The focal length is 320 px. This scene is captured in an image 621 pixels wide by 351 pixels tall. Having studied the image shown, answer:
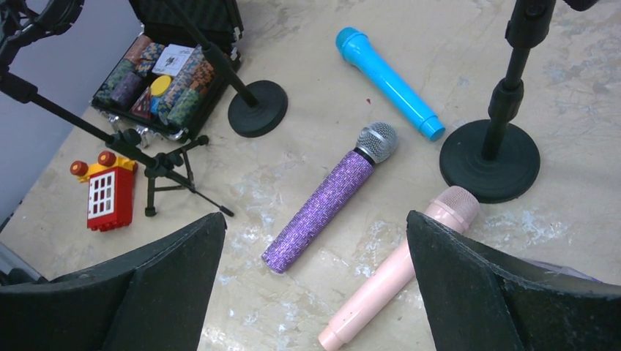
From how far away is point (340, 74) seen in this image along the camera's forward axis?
0.525 meters

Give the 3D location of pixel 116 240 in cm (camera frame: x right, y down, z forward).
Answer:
(-34.5, 10.4, 54.2)

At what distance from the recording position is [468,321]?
0.093 m

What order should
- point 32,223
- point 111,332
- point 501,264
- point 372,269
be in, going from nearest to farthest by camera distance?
1. point 111,332
2. point 501,264
3. point 372,269
4. point 32,223

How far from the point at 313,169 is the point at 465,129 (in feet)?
0.695

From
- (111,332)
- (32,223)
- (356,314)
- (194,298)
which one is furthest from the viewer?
(32,223)

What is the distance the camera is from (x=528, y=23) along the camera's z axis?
0.654ft

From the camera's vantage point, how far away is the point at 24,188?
2.312ft

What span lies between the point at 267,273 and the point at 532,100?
41.5cm

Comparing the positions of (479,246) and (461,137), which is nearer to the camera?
(479,246)

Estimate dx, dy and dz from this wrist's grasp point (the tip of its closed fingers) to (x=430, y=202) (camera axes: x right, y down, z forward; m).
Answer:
(0.133, 0.000, 0.215)

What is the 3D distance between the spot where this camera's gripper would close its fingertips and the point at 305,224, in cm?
25.6

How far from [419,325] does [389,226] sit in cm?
11.8

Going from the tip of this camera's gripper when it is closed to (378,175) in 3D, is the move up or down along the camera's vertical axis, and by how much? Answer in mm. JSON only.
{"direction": "up", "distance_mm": 33}

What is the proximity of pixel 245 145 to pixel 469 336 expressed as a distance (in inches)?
18.83

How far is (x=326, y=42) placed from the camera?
567 mm

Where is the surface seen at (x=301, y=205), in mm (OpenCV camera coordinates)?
(-21, 37, 454)

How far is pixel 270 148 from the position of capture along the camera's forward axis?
1.680ft

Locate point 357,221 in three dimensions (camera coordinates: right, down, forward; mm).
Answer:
(53, 55, 418)

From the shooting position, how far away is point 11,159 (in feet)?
2.209

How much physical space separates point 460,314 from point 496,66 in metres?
0.448

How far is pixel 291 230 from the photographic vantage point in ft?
1.332

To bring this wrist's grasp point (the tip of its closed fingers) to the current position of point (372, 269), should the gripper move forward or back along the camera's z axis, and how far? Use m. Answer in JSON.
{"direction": "forward", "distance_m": 0.241}

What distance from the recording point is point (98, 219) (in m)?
0.526

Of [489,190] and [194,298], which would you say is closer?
[194,298]

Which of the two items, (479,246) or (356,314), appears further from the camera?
(356,314)

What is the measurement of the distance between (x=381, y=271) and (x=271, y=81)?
0.368 m
